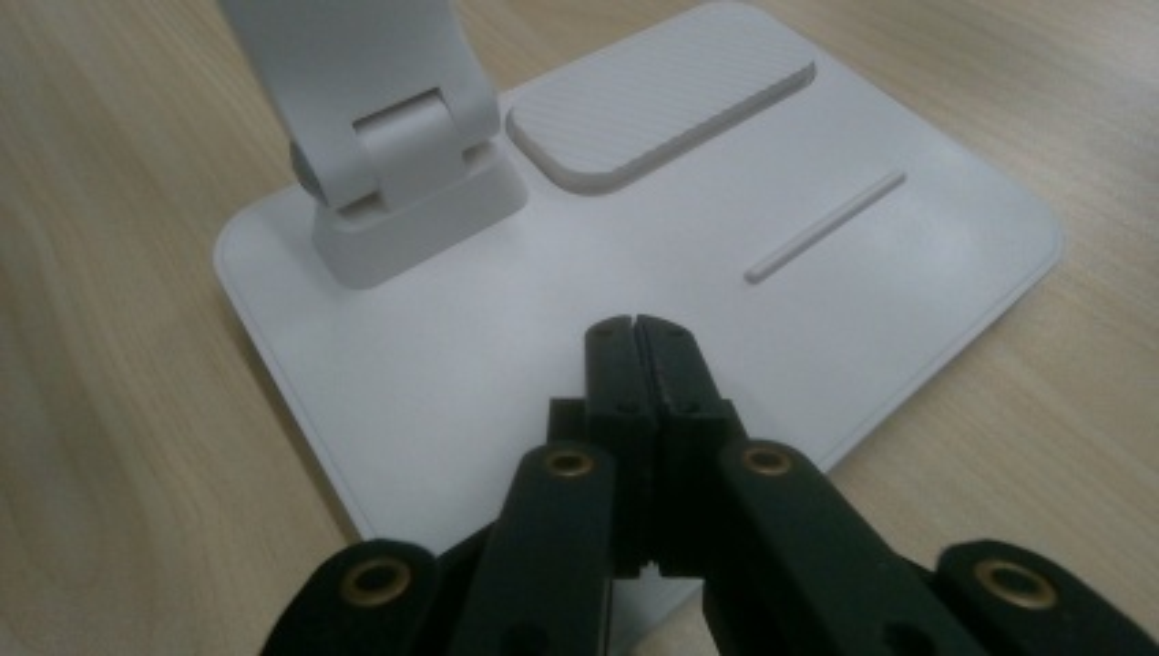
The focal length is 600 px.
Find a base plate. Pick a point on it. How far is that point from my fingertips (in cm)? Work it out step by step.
Where the fingertips would meet: at (625, 363), depth ≈ 11.2 cm
Base plate: at (419, 364), depth ≈ 11.7 cm
Forward = object depth - fingertip depth = 11.7 - 11.2 = 0.5 cm
Right of the fingertips ≈ -4.0 cm
Down from the fingertips ≈ 0.1 cm
Total distance = √(forward² + right² + down²) = √(0.5² + (-4.0)² + 0.1²) = 4.0 cm
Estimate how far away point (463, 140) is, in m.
0.117
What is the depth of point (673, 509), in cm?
7.6
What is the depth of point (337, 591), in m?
0.053
